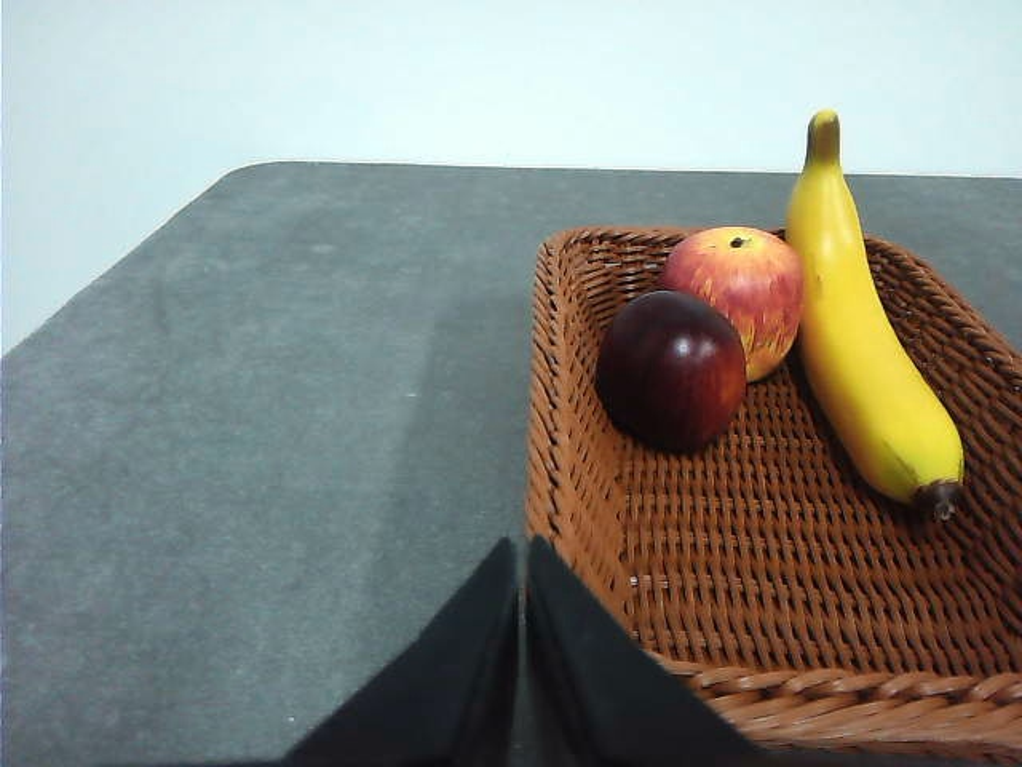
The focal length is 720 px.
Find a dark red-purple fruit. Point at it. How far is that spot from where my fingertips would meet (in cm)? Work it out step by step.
Where the fingertips would meet: at (528, 558), depth ≈ 12.3 cm
Dark red-purple fruit: at (673, 358), depth ≈ 29.2 cm
Ahead = object depth - fingertip depth = 29.2 - 12.3 = 16.9 cm
Right of the fingertips ≈ 6.0 cm
Down from the fingertips ≈ -4.0 cm
Distance = √(ahead² + right² + down²) = √(16.9² + 6.0² + (-4.0)²) = 18.4 cm
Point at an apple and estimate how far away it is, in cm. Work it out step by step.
Position in the image: (743, 270)
Edges: (694, 234), (793, 338)
Size in the image = √((793 - 694)² + (338 - 234)²) = 144 px
Actual size ≈ 6.9 cm
Depth = focal length × actual size / size in the image = 720 × 6.9 / 144 = 34.5 cm
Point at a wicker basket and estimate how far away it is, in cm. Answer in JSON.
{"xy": [835, 619], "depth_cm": 24.8}
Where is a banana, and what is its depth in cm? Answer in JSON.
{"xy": [891, 424], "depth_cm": 28.3}
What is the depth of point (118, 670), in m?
0.23
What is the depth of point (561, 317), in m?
0.31
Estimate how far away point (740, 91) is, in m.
0.67
